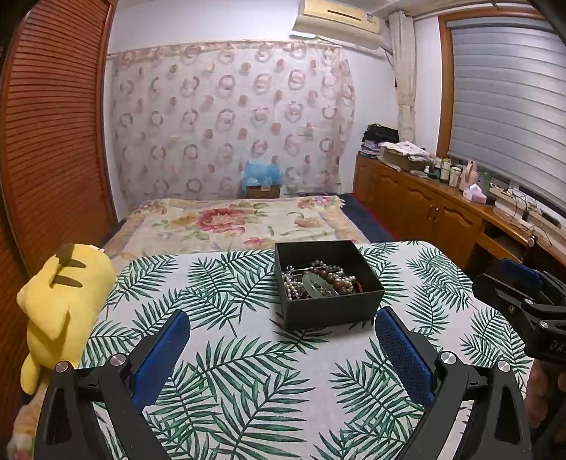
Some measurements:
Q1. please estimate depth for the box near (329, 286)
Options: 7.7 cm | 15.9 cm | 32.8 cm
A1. 32.8 cm

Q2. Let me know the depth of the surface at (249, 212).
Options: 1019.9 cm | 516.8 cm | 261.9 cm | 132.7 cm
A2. 132.7 cm

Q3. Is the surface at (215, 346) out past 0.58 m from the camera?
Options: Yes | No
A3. No

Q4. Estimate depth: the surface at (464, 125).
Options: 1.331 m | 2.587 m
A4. 1.331 m

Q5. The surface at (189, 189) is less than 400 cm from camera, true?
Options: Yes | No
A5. Yes

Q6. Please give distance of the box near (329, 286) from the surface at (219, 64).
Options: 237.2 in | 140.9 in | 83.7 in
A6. 83.7 in

